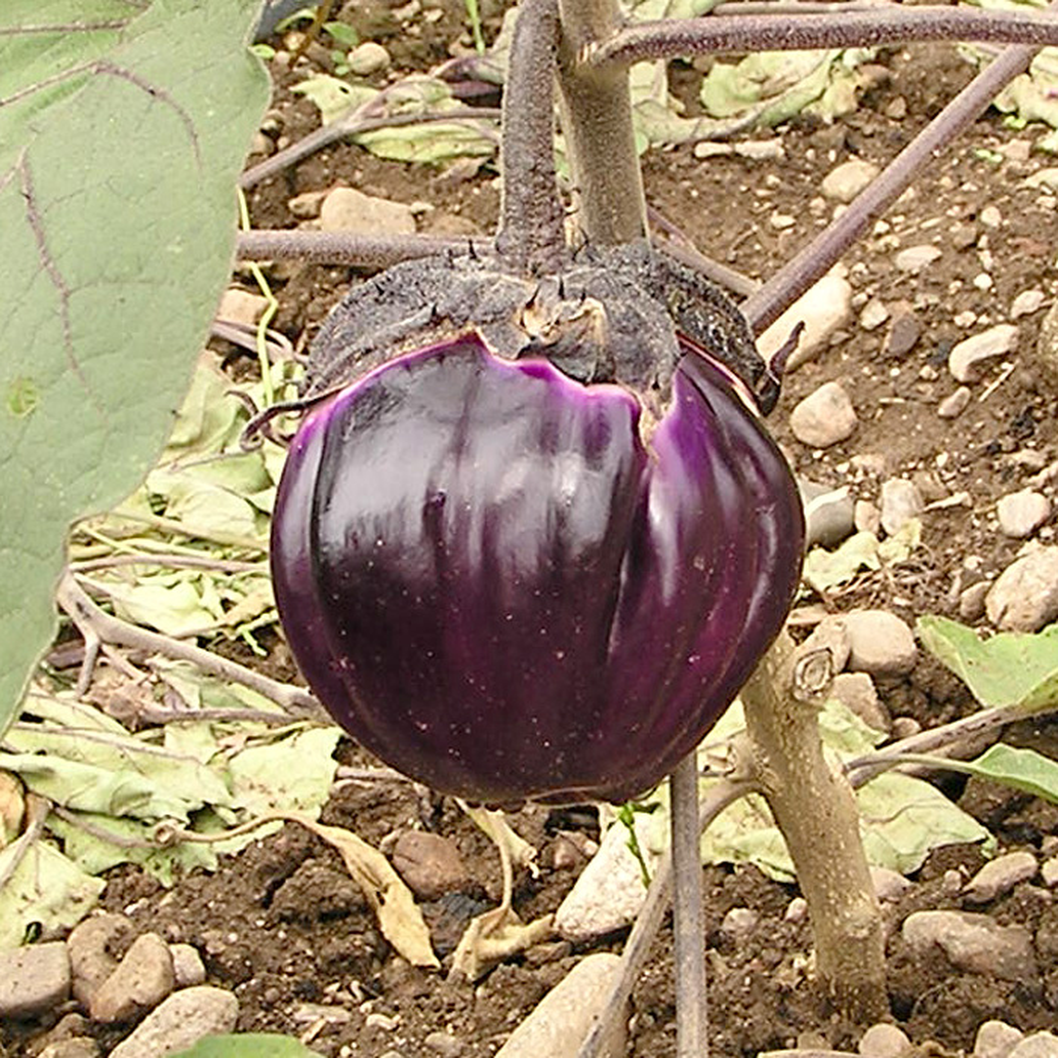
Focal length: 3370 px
(1) Which is closest to the camera between the thick plant stem at pixel (816, 825) and the eggplant at pixel (534, 566)?
Solution: eggplant
(2) What is the depth separation between the point at (470, 451) and the pebble at pixel (972, 943), the farther of the two, in m? Round it.
Solution: 0.26
(3) From this vantage point, how far off is the thorny stem at pixel (883, 191), in m? Round it.
Solution: 0.83
(4) distance from camera to the point at (5, 274), in m? Round it.
Solution: 0.65
(5) Out of the point at (635, 511) and the point at (215, 392), which is closer in?
Solution: point at (635, 511)
(6) Say how far the thorny stem at pixel (883, 191) is from the thick plant stem at pixel (816, 825). (Unit: m) Round it.
Solution: 0.16
